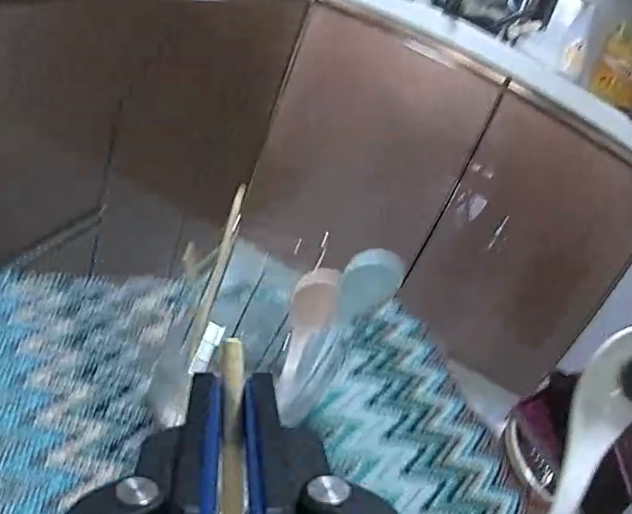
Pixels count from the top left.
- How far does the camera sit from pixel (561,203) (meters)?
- 1.062 meters
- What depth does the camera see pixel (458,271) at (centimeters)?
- 120.6 centimeters
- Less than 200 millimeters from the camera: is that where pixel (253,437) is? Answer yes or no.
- Yes
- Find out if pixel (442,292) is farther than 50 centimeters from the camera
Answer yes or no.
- Yes
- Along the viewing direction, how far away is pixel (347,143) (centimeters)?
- 116.8 centimeters
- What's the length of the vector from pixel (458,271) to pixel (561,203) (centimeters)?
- 29.1 centimeters
